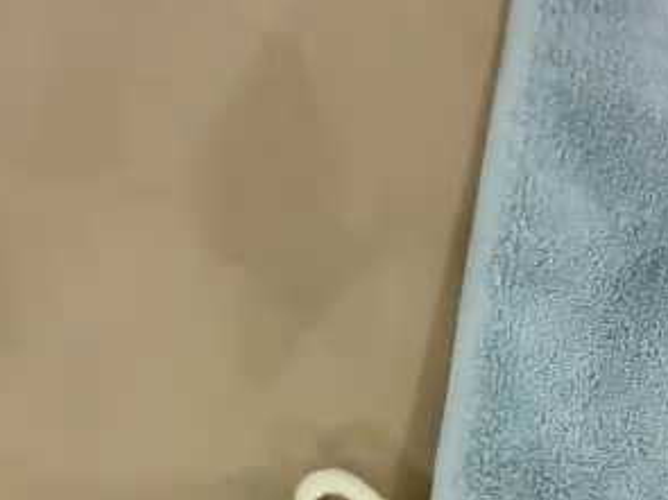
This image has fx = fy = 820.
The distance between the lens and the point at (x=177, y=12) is 16.6 centimeters.
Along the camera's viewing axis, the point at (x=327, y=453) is 18.5 centimeters out.
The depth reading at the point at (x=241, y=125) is 17.1 centimeters.
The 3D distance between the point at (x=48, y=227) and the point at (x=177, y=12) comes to 5.4 centimeters.
